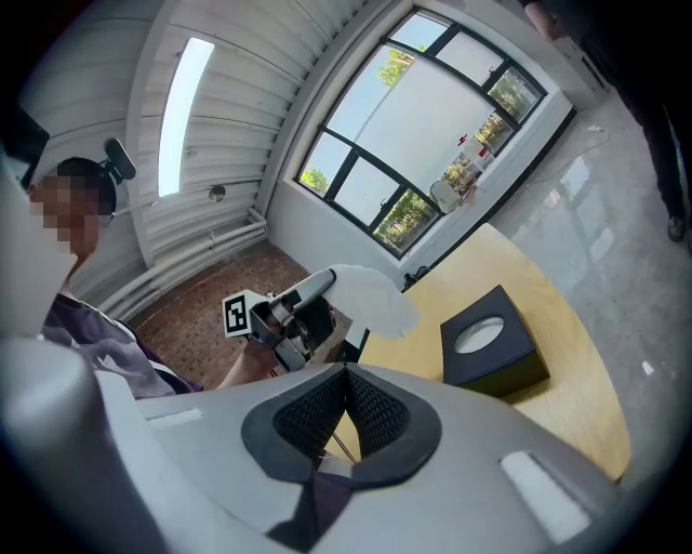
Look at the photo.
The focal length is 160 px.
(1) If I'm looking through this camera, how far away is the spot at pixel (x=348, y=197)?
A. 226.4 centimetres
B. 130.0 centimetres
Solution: A
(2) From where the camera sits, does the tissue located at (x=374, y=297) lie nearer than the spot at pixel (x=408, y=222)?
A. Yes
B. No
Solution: A
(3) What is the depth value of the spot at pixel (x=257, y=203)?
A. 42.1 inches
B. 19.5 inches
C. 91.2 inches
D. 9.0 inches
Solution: C
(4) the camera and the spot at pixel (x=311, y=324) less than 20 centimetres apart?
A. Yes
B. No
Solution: B
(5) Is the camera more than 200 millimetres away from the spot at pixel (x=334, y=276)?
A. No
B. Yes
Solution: B
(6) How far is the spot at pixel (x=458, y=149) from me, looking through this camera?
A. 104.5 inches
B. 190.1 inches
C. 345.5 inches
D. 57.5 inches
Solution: D
